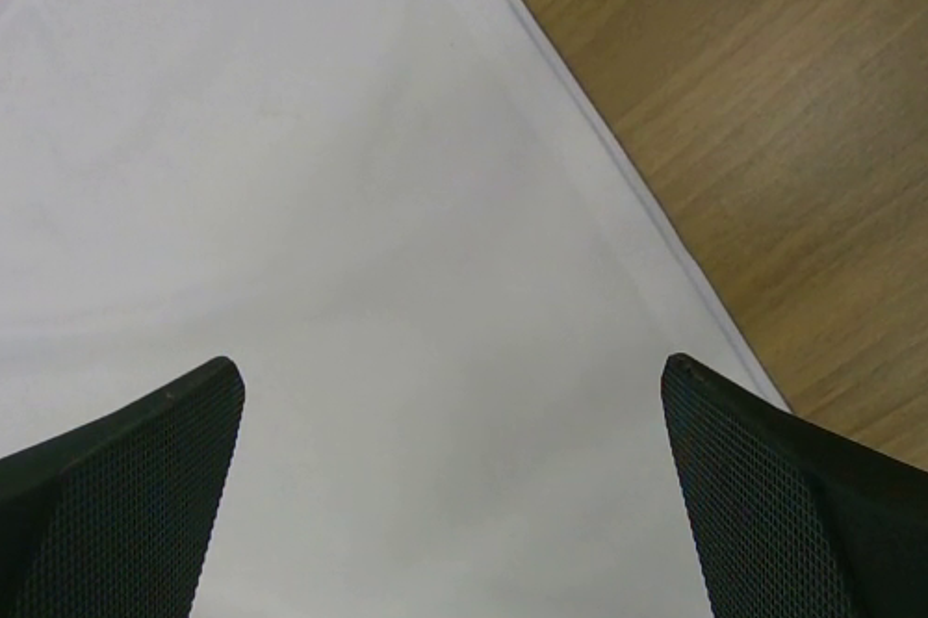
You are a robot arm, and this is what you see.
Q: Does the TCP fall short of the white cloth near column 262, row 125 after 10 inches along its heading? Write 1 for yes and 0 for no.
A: 0
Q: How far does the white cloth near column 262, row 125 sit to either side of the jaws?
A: 3.4 inches to the left
